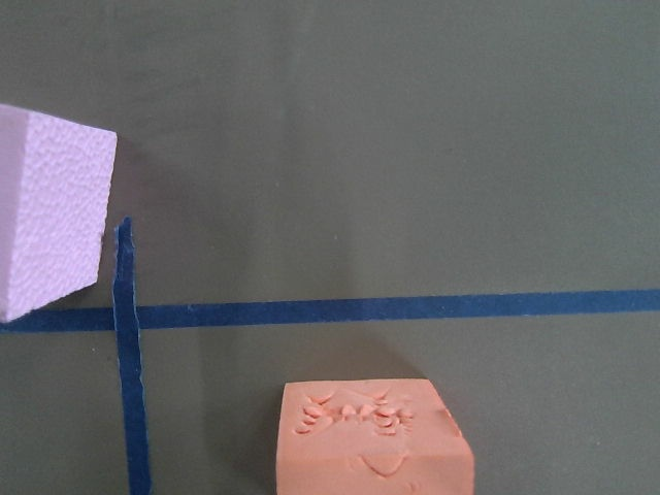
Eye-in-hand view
range to point (228, 132) (mm): 189
sensor-to-point (203, 163) distance (mm): 190
point (385, 55) depth (mm): 188
point (191, 243) distance from viewpoint (mm): 194
distance point (250, 62) to point (385, 55) (mm): 53
point (635, 276) range from camera (mm): 205
